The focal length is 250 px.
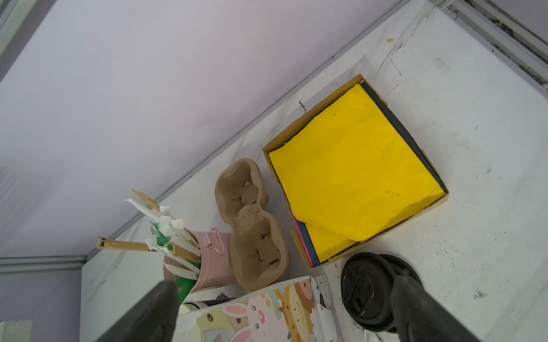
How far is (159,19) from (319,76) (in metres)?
0.291

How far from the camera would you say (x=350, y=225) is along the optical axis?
348 mm

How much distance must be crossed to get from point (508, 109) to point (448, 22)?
0.161 metres

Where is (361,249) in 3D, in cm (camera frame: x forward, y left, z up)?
(37.9, -13.2, -11.0)

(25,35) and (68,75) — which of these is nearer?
(25,35)

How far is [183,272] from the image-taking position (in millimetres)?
346

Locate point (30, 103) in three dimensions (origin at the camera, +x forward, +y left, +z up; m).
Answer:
(0.375, 0.364, 0.096)

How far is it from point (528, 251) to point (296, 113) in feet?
1.249

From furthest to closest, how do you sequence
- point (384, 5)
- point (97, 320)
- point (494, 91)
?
1. point (97, 320)
2. point (384, 5)
3. point (494, 91)

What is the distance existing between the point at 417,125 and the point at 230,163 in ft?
1.238

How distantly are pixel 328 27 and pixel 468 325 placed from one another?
0.462 meters

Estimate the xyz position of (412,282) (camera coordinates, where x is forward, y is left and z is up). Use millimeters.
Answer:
(88, -49, -36)

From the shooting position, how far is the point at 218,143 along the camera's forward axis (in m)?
0.608

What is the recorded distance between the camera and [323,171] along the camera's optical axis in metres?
0.395

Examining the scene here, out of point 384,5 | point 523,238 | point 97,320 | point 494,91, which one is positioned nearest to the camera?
point 523,238

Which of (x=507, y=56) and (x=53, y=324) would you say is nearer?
(x=507, y=56)

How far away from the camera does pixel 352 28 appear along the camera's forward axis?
45.7 cm

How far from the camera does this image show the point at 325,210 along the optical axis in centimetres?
37.6

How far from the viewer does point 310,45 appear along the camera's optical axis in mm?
459

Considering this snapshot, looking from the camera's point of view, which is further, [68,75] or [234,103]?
[234,103]

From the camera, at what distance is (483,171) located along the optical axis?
316mm

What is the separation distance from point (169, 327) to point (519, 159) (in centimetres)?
40.7

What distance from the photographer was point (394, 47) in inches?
16.21
